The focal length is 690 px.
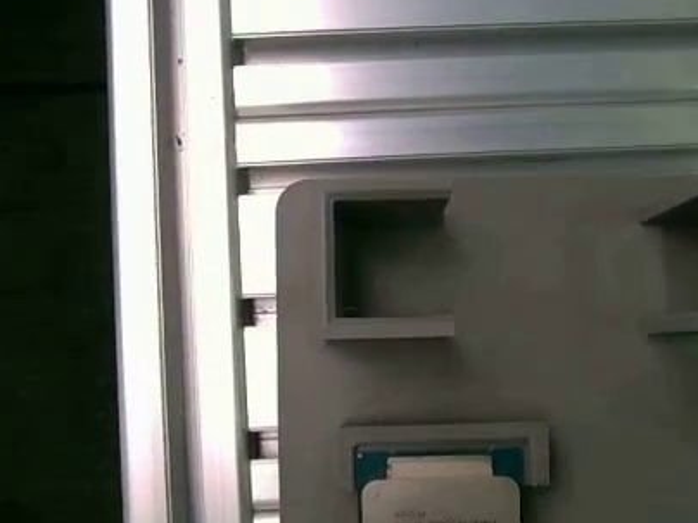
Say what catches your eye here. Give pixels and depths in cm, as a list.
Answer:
- grey fixture block (622,408): 19.3 cm
- cpu (425,508): 17.8 cm

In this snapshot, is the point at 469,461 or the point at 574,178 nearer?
the point at 469,461

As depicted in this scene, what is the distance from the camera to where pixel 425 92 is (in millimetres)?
215

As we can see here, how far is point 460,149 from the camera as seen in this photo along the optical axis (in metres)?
0.21

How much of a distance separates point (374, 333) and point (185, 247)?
7.9 centimetres

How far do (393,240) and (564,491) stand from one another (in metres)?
0.09

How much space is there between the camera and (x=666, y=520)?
189mm

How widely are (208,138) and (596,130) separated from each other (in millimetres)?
120

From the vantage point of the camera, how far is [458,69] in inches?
8.46

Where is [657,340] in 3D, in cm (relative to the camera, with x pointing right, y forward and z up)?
(9.1, 19.5, -2.3)

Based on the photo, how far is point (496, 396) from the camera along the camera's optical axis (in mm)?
196

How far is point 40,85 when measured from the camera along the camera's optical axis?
1089mm

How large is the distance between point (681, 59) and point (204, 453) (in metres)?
0.19

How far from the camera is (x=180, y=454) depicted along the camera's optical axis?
0.676 feet

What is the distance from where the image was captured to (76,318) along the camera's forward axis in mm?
1058

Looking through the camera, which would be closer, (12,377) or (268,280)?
(268,280)

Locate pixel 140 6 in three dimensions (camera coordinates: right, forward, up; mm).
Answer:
(-63, 220, 78)

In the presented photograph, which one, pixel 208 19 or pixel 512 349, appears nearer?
pixel 512 349
